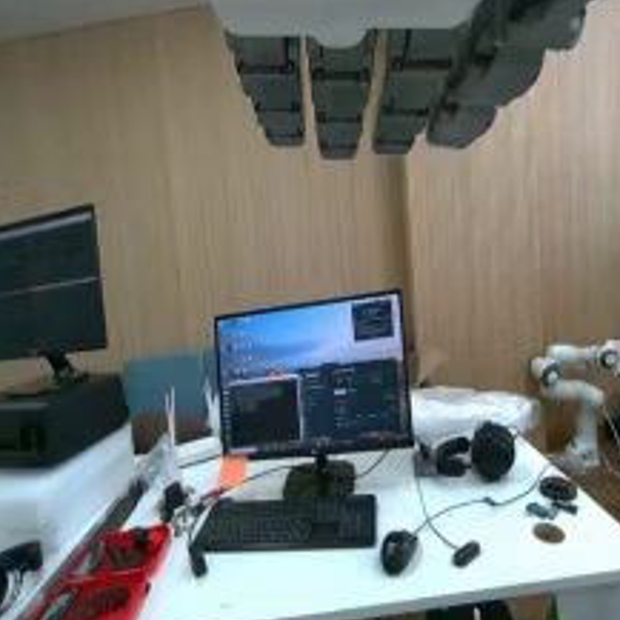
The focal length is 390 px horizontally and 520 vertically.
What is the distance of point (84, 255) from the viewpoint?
45.45 inches

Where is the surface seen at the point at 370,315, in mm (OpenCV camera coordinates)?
(165, 12, 1077)

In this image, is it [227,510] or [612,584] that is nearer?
[612,584]

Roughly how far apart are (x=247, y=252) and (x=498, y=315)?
1.733 m

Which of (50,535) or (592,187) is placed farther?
(592,187)

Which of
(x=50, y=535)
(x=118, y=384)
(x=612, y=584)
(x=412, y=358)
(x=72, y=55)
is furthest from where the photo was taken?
(x=72, y=55)

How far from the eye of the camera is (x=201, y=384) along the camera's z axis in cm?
256.1

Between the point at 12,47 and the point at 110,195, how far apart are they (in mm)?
979

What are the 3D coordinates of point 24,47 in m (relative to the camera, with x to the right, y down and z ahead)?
(-1.967, -1.366, 2.716)

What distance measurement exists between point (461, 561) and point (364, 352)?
44.6 cm

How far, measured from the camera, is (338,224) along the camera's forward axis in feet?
9.004

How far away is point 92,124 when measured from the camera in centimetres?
275.7

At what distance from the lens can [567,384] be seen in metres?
2.450

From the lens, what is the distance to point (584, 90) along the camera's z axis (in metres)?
2.557

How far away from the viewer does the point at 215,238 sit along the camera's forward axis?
276.6 centimetres

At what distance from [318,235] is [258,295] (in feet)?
1.734

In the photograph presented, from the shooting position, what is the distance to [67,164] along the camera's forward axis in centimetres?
277.7

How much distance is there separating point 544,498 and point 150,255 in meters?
2.616

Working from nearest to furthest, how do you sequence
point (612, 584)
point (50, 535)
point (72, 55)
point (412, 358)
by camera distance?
point (612, 584) < point (50, 535) < point (412, 358) < point (72, 55)

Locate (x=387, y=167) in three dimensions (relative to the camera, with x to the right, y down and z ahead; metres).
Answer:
(0.538, -0.750, 2.722)

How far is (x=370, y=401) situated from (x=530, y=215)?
6.746ft

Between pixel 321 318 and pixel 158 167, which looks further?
pixel 158 167

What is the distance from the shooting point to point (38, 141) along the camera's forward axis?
2.765 m
